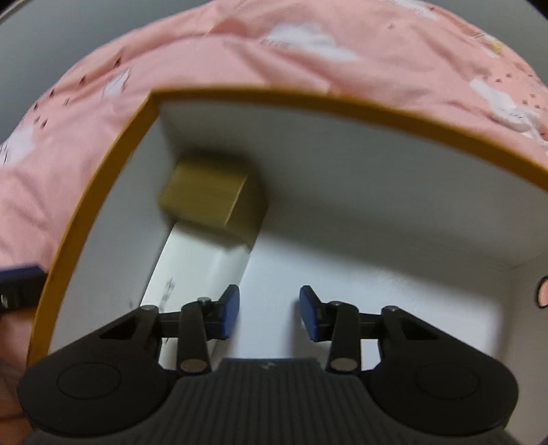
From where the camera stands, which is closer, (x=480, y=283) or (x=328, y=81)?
(x=480, y=283)

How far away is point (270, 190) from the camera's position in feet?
0.65

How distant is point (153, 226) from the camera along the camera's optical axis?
0.568 feet

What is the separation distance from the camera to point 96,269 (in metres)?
0.13

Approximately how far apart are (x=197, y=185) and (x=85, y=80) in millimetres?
359

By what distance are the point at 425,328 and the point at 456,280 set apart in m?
0.12

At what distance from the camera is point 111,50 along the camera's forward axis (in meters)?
0.31

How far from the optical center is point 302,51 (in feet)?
0.86

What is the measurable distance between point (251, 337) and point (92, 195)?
142 mm

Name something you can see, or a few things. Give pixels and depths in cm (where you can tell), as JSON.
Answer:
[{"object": "small tan carton", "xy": [209, 201], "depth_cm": 16.1}, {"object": "small pink round sticker", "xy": [541, 294]}]

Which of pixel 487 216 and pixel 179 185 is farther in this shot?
pixel 179 185

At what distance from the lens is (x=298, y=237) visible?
19.7cm

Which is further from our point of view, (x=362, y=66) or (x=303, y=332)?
(x=362, y=66)

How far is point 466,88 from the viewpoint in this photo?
0.803ft

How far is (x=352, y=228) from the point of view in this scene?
190 millimetres

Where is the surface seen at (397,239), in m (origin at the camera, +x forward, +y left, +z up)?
(0.179, -0.098, -0.006)

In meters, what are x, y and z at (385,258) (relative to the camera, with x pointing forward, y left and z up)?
(0.177, -0.087, -0.020)

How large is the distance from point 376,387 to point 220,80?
0.28m
